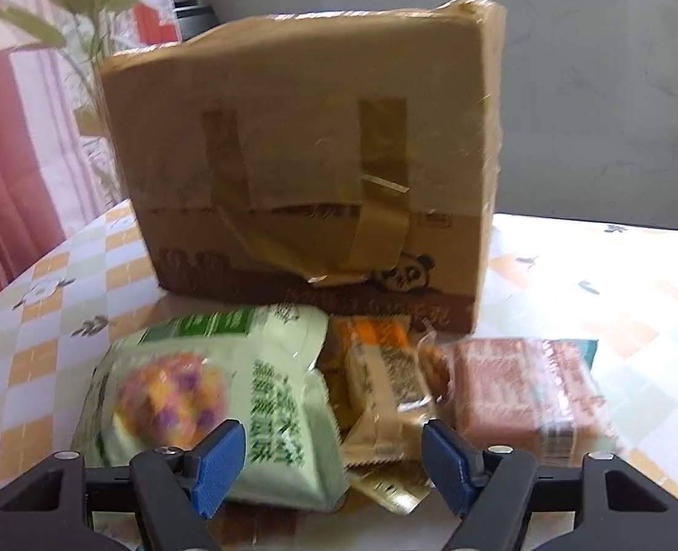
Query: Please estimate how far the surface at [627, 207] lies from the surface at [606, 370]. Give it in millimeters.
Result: Approx. 1431 millimeters.
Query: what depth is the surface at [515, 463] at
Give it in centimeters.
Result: Approx. 8.4 centimeters.
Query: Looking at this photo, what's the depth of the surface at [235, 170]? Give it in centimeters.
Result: Approx. 30.6 centimeters.
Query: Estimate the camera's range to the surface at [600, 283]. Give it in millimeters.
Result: Approx. 359 millimeters.
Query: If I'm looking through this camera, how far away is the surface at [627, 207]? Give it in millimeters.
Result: Approx. 1388 millimeters.
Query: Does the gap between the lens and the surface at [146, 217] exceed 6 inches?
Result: Yes.
